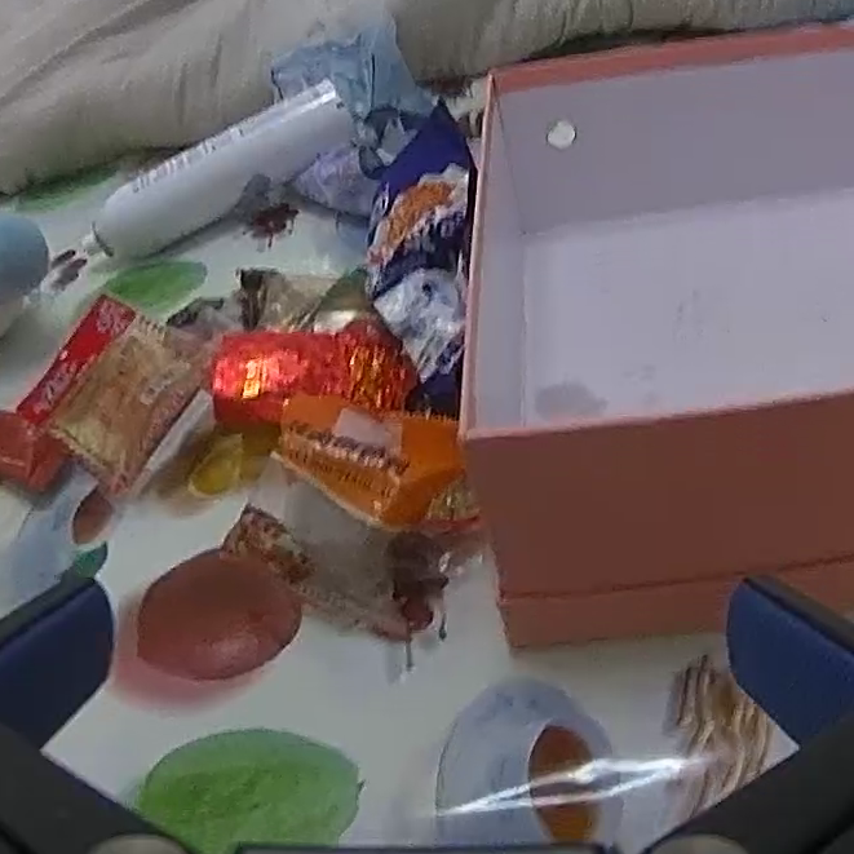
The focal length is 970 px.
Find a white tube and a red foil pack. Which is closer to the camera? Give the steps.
White tube: pixel (200, 184), depth ≈ 71.6 cm
Red foil pack: pixel (358, 364), depth ≈ 49.1 cm
Compare the depths: 49.1 < 71.6
Closer: red foil pack
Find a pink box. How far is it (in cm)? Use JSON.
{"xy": [810, 306], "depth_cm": 51.9}
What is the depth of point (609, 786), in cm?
32.5
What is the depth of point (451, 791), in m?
0.339
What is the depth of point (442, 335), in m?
0.484
